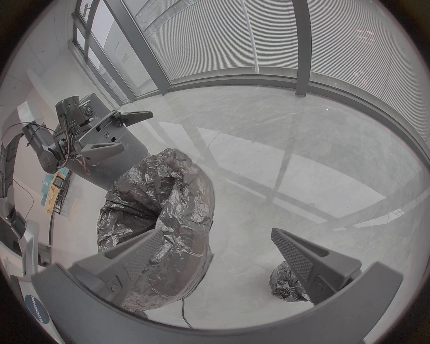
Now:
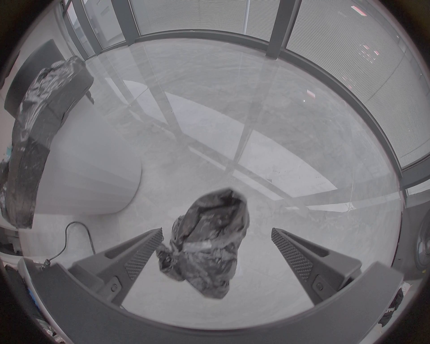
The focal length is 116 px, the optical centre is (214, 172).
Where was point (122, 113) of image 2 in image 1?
hidden
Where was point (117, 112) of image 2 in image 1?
hidden
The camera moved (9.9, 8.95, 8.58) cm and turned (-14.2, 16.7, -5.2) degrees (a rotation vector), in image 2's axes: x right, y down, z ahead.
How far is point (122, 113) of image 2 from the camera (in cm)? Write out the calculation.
Match in image 1: hidden, so can't triangulate
Estimated depth ≈ 31.6 cm
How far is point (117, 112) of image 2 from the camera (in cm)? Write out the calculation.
Match in image 1: hidden, so can't triangulate
Estimated depth ≈ 31.9 cm
